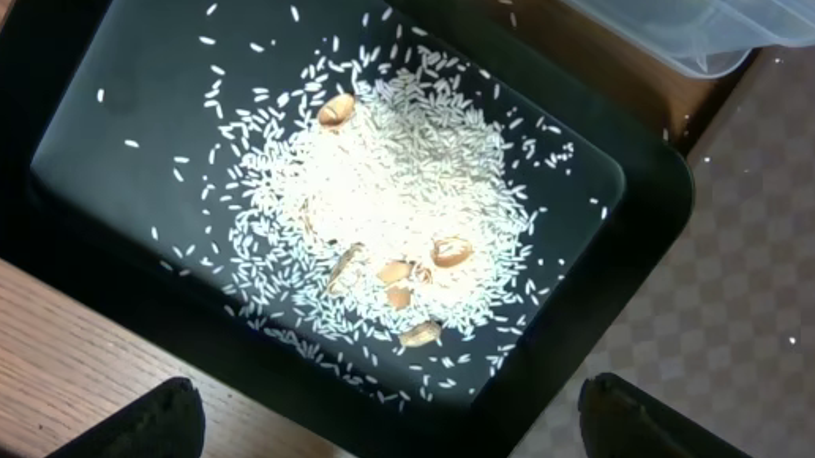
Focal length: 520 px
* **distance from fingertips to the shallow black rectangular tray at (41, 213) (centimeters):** 22.4
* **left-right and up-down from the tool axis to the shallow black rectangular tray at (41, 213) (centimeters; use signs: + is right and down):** [-16.5, 3.1]
